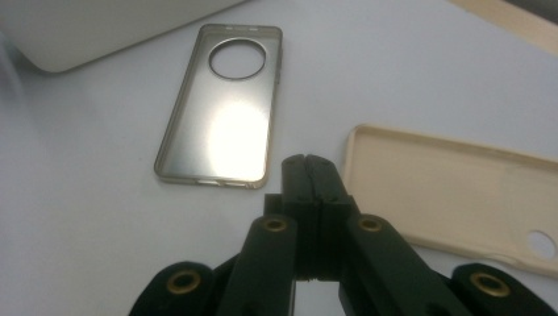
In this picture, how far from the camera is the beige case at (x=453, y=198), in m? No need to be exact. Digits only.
0.19
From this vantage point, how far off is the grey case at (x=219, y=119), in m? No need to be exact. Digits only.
0.23
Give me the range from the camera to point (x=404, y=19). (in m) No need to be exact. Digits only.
0.29
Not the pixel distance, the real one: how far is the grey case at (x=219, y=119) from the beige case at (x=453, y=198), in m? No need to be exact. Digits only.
0.18
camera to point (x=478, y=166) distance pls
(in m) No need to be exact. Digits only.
0.20
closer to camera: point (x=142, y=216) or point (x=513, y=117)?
point (x=142, y=216)
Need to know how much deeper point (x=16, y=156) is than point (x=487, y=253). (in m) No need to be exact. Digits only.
0.04
